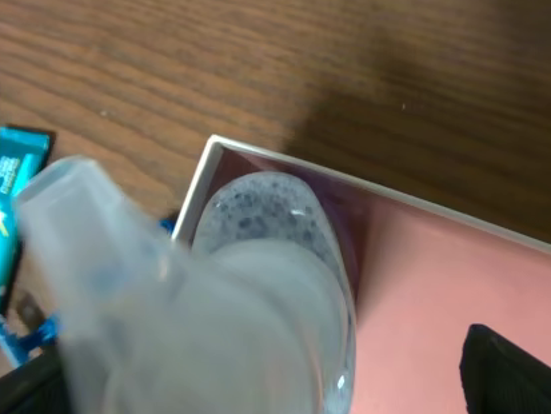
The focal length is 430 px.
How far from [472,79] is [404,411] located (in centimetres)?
16.7

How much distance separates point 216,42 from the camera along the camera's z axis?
0.771ft

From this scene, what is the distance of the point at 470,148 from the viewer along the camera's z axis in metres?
0.210

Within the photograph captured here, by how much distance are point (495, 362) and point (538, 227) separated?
0.152 metres

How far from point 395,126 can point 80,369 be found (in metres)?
0.182

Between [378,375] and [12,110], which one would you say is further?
[12,110]

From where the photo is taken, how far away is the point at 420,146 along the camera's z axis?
8.42 inches

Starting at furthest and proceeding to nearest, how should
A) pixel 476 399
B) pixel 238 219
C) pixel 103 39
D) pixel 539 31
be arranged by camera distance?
pixel 103 39, pixel 539 31, pixel 238 219, pixel 476 399

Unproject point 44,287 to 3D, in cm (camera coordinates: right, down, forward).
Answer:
(-12.8, 4.5, 24.5)

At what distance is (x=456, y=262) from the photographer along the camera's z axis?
208 mm

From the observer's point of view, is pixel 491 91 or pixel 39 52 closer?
pixel 491 91

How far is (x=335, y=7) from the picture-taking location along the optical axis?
0.225 metres

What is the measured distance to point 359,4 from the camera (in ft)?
0.730

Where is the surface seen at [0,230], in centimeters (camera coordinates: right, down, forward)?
(-14.7, 1.2, 23.6)

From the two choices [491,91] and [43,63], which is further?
[43,63]

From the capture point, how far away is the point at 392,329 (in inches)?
8.37

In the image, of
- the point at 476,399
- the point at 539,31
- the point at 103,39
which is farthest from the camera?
the point at 103,39

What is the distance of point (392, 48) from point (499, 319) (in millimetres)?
144

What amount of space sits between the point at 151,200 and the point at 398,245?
132 millimetres

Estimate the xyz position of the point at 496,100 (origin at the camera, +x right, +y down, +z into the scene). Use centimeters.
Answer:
(11.0, -5.2, 20.9)

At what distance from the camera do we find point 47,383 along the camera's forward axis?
0.071 m

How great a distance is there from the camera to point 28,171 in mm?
240

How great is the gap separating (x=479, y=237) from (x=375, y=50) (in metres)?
0.108
